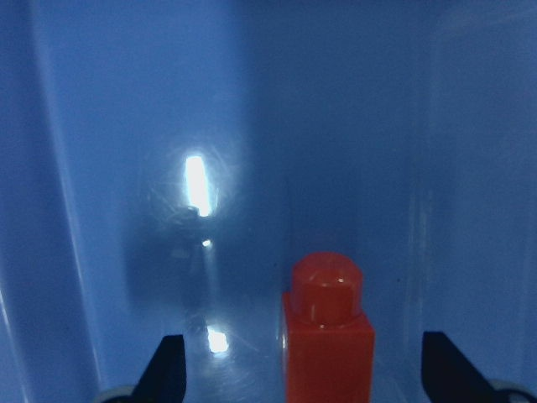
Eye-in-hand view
Compared with the fingertips, the block seen at 330,336 sits off to the side by 9 mm right.
Seen from the wrist camera, the block seen at 330,336 sits off the gripper axis vertically, at 12 mm up.
